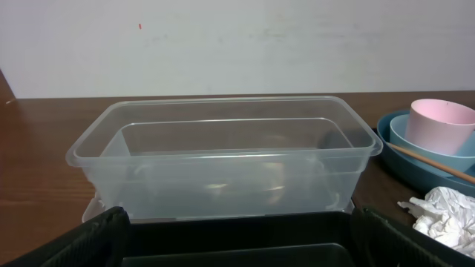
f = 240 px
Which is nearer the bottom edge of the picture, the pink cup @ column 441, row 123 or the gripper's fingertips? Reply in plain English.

The gripper's fingertips are closer to the bottom edge than the pink cup @ column 441, row 123.

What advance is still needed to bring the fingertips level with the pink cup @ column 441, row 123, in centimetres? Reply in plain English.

The axial distance from the jaws to the pink cup @ column 441, row 123 is 20.3 cm.

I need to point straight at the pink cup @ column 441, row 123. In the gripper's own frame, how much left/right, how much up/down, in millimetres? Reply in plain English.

The in-plane displacement from the gripper axis to the pink cup @ column 441, row 123 amounts to 252 mm to the right and 47 mm down.

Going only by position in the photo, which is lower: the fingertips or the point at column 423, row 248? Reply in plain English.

In the photo, the point at column 423, row 248 appears lower than the fingertips.

